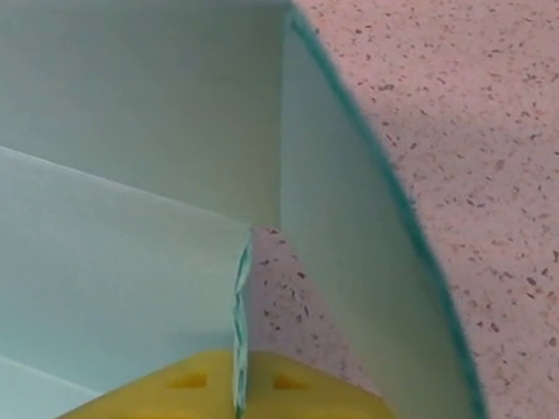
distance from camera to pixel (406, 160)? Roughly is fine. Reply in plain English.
The distance from the camera to pixel (406, 160) is 252 millimeters.
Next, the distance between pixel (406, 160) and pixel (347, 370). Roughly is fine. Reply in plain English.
The segment joining pixel (406, 160) and pixel (347, 370) has a length of 92 millimeters.
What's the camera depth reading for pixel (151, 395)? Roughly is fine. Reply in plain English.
From where the picture was taken, pixel (151, 395) is about 77 millimeters away.
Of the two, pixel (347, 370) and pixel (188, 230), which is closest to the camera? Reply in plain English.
In the depth comparison of pixel (347, 370) and pixel (188, 230), the closer one is pixel (188, 230).
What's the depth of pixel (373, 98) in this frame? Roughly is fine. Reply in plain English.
The depth of pixel (373, 98) is 269 millimeters.
